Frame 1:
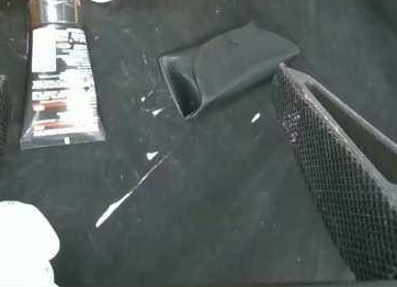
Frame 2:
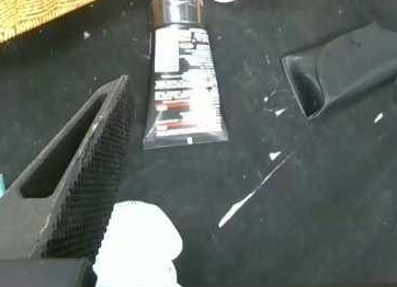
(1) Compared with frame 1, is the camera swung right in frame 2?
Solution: No
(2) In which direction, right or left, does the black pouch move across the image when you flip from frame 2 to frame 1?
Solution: Left
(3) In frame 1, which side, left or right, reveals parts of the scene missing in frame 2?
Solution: Right
